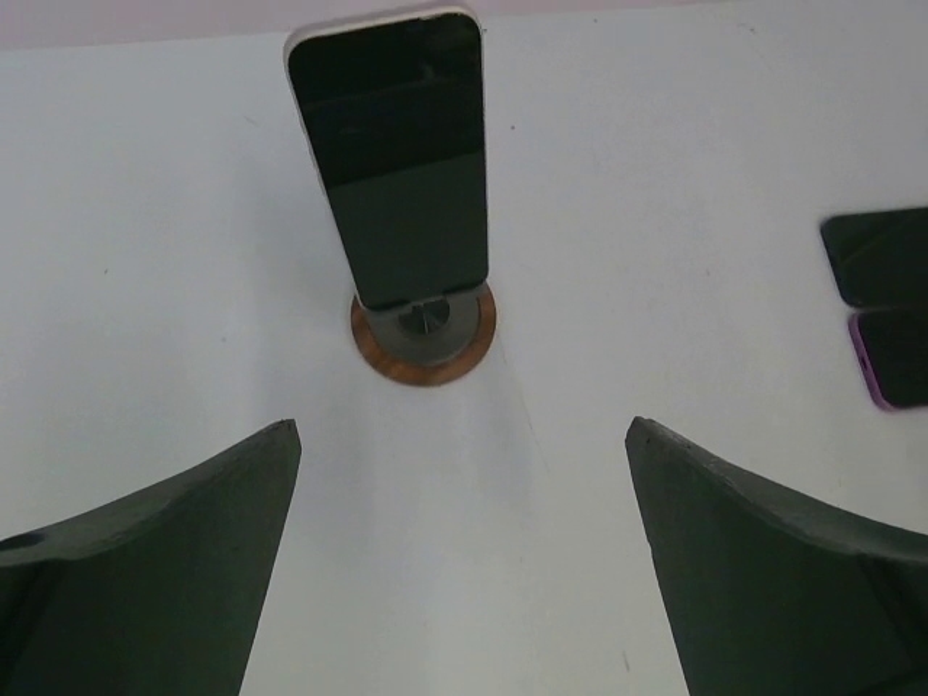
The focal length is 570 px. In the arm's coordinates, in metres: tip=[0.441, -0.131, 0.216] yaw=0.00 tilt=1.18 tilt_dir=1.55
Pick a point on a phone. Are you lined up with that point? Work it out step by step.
Phone: pixel (387, 86)
Spot straight below the gripper: (445, 480)
Gap right in the image ≈ -0.026 m
Gap up in the image ≈ 0.126 m
Image right, in the arm's axes = (cos(yaw), sin(yaw)) = (cos(0.00), sin(0.00)) = (1.000, 0.000)
Image up, in the arm's axes = (-sin(yaw), cos(yaw)) = (0.000, 1.000)
Move = gap right × image right + gap up × image up = -0.026 × (1.000, 0.000) + 0.126 × (0.000, 1.000) = (-0.026, 0.126) m
Goal = tip + move = (0.441, -0.131) + (-0.026, 0.126) = (0.415, -0.005) m
Length of the move = √((-0.026)² + 0.126²) = 0.129 m
Lined up (within 0.02 m)? 0.129 ≥ 0.02, so no
